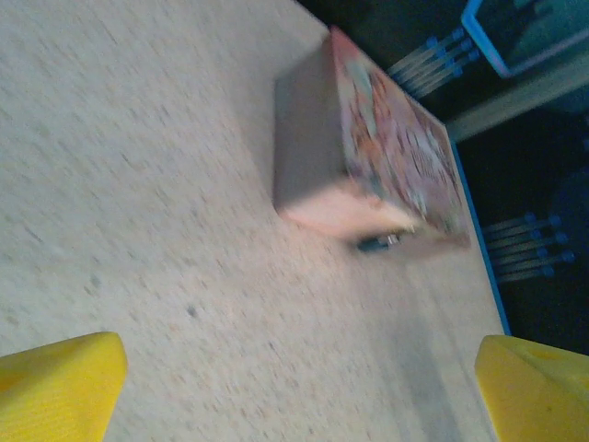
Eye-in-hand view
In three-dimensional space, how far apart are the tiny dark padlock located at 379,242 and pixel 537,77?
25.3 inches

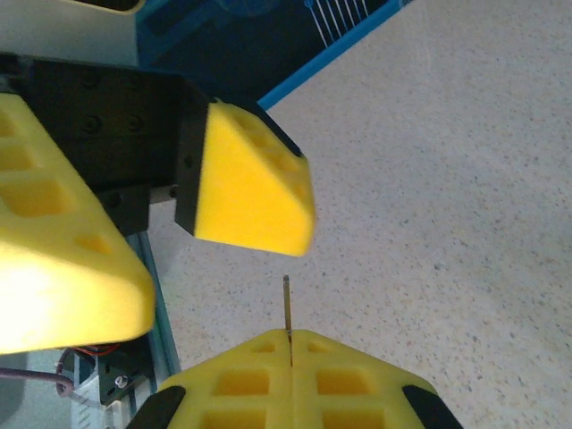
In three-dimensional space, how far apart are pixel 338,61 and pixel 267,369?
26.9 inches

